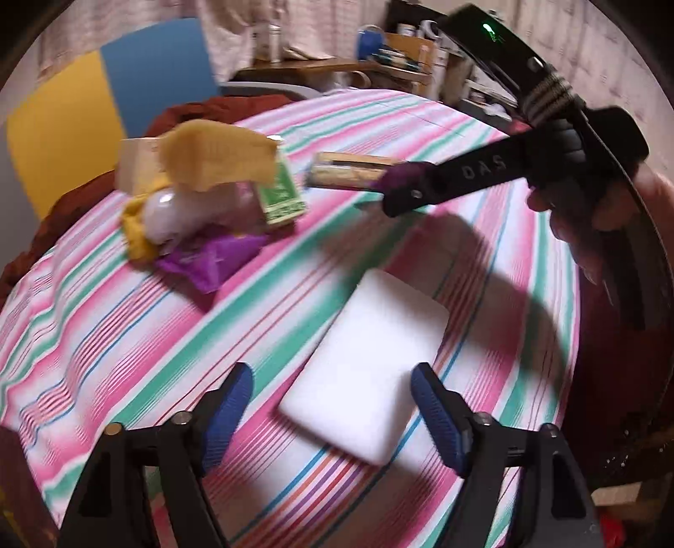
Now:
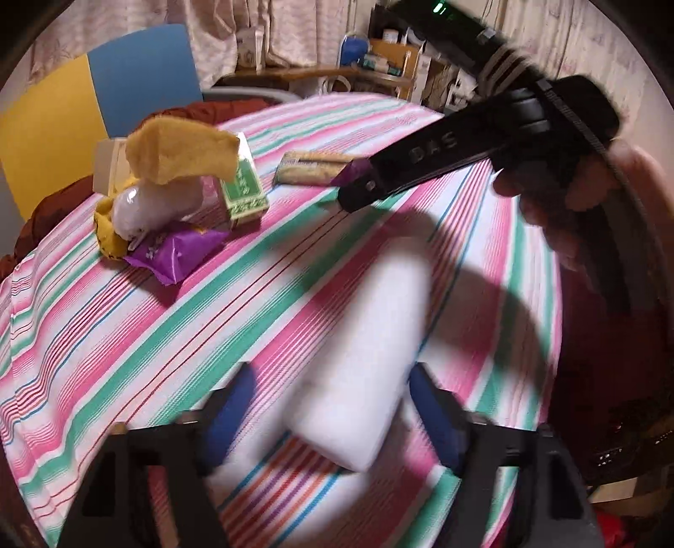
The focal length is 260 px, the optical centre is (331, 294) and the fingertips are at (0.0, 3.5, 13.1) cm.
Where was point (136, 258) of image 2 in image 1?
[170, 262]
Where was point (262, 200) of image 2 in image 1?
[301, 205]
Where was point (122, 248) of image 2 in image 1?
[153, 252]
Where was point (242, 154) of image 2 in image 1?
[279, 159]
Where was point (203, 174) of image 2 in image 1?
[242, 180]
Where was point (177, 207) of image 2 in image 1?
[212, 211]
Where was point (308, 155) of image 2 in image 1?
[339, 157]
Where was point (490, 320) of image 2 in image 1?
[517, 327]
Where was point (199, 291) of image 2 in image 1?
[239, 297]
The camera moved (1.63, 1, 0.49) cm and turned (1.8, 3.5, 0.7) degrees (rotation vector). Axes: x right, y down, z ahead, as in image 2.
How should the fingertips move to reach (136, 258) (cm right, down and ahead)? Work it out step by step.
Same point in image 1: (170, 262)
Lens distortion: too large to triangulate
Depth by eye: about 14.6 cm
Right of the camera: about -13.9 cm
Down from the camera: about -2.6 cm
Offset = (right, down, depth) - fingertips = (-13.9, -2.6, 14.6) - (0.0, 3.5, 13.1) = (-13.9, -6.1, 1.5) cm
Would closing now pinch that exact spot? no
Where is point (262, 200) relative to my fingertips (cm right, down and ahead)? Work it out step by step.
Same point in image 1: (301, 205)
Lens distortion: too large to triangulate
Depth by eye: about 18.4 cm
Right of the camera: about -5.3 cm
Down from the camera: about -7.1 cm
Offset = (right, down, depth) - fingertips = (-5.3, -7.1, 18.4) - (0.0, 3.5, 13.1) = (-5.3, -10.6, 5.3) cm
Would closing now pinch that exact spot? no
